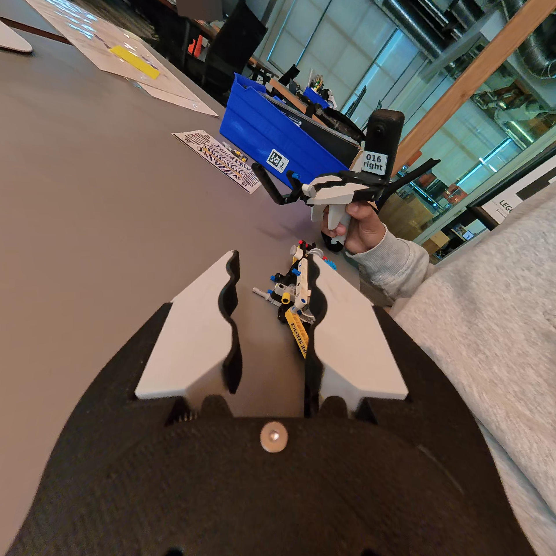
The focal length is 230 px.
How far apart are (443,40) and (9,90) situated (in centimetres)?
656.0

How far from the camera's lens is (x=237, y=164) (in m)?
0.42

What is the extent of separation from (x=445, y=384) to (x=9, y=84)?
0.40 meters

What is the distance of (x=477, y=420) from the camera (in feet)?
0.66

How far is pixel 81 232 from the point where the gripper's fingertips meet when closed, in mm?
145

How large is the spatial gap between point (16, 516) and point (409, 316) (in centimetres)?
33.4

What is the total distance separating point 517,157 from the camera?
2.86 meters

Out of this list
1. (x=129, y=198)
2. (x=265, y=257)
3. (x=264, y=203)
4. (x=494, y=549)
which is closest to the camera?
(x=494, y=549)

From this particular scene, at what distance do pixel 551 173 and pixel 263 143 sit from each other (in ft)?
2.30

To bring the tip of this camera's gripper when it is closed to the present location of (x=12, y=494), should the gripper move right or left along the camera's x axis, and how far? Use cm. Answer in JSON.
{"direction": "left", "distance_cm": 9.8}

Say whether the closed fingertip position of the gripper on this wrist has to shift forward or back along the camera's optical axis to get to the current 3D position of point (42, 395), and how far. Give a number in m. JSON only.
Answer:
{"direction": "back", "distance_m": 0.046}

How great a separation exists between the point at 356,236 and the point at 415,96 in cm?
646.4

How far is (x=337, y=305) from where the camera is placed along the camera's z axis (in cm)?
9.3

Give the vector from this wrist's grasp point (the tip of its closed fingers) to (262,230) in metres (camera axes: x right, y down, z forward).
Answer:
(-0.021, -0.051, 0.170)

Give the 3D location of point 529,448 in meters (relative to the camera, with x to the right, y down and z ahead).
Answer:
(0.184, 0.125, 0.170)

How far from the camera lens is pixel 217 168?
1.203ft

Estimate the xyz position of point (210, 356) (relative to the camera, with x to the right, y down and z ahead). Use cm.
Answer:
(-2.1, 2.4, 7.2)

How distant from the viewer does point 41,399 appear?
106 millimetres

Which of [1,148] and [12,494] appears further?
[1,148]

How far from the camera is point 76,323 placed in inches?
5.18

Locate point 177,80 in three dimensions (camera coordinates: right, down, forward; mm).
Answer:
(-235, -461, 544)

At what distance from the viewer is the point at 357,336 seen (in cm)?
7.9

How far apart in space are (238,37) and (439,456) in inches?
106.31

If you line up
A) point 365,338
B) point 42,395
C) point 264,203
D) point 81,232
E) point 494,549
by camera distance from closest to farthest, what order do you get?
1. point 494,549
2. point 365,338
3. point 42,395
4. point 81,232
5. point 264,203

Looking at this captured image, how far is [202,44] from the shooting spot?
9.144 ft

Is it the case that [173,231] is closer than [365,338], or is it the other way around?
[365,338]
